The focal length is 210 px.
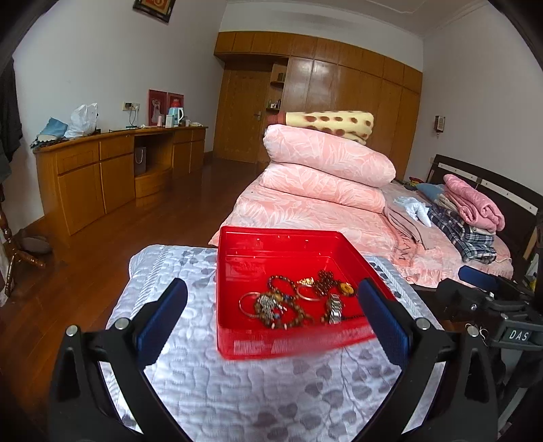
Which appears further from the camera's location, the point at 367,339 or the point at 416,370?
the point at 367,339

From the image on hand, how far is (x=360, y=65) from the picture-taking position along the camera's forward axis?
97.51 inches

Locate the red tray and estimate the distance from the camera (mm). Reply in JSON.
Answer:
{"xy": [272, 245], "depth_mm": 418}

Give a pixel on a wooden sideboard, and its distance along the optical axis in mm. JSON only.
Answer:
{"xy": [119, 170], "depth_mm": 1270}

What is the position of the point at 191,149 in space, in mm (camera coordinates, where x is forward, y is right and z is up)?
(2375, -1023, 929)

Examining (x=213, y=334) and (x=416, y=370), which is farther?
(x=213, y=334)

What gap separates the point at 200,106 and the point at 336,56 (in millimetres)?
2437

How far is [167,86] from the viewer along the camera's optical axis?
2018 millimetres

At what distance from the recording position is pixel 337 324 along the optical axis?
8.32 inches

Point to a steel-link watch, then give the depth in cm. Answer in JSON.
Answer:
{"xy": [334, 308], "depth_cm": 29.7}

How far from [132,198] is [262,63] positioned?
3.349 m

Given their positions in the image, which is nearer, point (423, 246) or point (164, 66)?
point (423, 246)

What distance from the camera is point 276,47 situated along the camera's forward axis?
2562 millimetres

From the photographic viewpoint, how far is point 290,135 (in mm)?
888

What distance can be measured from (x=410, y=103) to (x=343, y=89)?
4.054 feet

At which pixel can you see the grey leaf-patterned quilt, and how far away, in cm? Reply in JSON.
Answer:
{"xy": [255, 391], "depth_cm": 18.0}

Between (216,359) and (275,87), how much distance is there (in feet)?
12.722

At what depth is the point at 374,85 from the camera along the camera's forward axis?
2.589m

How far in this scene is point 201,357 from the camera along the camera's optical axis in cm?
20.7

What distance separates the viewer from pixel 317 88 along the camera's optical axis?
110.19 inches

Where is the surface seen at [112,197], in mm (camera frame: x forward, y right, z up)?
(1268, -1250, 200)

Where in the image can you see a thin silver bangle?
[248, 304]
